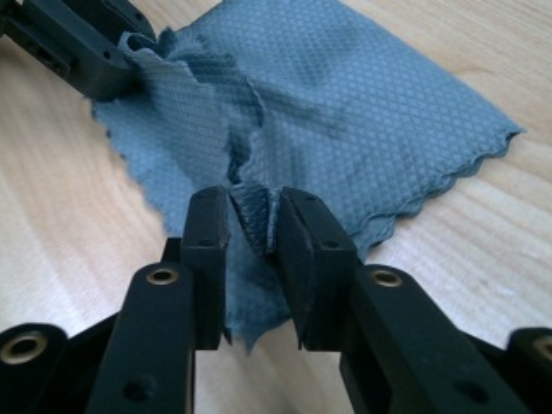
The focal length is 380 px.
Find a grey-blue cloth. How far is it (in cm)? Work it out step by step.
Position in the image: (290, 99)
Edges: (161, 211), (391, 37)
Span in pixels = sqrt((391 - 161)**2 + (211 - 37)**2) = 288 px
Physical span ~ 10.6 cm
Distance = focal length * physical span / span in pixels = 380 * 10.6 / 288 = 14.0 cm
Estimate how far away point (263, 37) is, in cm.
15.0
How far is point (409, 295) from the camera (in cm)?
6.3
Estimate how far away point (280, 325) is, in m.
0.105
